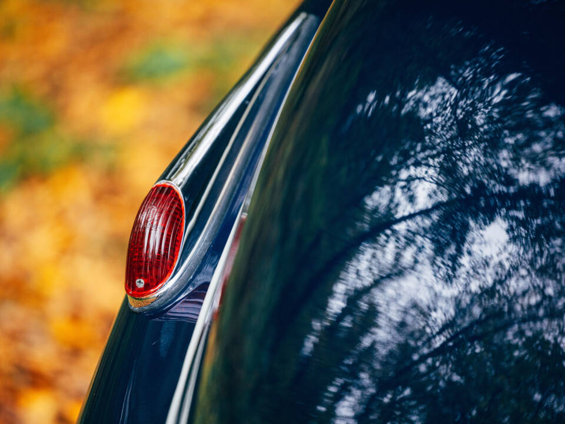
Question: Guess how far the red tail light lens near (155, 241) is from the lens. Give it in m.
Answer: 0.560 m

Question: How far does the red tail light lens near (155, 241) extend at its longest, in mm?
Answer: 100 mm

